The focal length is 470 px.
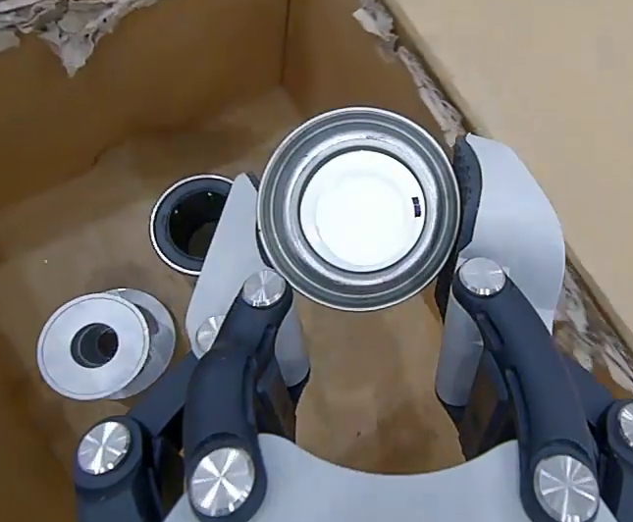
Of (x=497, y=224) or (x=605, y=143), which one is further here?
(x=605, y=143)

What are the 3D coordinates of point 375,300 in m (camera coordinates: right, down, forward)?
(0.012, 0.009, 0.105)

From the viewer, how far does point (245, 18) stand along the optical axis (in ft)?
0.81

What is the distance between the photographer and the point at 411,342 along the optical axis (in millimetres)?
317

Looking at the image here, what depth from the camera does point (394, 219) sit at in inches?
4.07

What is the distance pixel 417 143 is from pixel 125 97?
0.700 feet

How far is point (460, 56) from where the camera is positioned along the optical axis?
0.584 feet

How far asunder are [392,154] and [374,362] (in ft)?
0.75

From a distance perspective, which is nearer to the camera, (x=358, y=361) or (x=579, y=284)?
(x=579, y=284)

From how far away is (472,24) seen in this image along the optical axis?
0.590 feet

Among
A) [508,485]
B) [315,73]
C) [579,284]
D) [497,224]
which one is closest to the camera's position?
[508,485]

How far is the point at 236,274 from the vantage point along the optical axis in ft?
0.35

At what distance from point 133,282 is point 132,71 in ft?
0.40

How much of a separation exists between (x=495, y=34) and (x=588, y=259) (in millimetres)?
101

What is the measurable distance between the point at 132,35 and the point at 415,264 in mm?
189

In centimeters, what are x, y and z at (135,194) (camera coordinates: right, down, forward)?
(-11.0, -4.1, 31.8)

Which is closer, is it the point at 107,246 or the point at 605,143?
the point at 605,143

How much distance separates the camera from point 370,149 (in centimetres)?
10.3

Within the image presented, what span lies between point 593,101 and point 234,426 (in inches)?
7.17

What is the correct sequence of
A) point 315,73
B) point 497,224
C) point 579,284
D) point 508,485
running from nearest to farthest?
point 508,485 < point 497,224 < point 579,284 < point 315,73

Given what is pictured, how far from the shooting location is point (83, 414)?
296mm

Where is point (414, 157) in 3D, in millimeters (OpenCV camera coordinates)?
(21, -22, 102)

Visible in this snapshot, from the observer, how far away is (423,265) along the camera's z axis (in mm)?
103
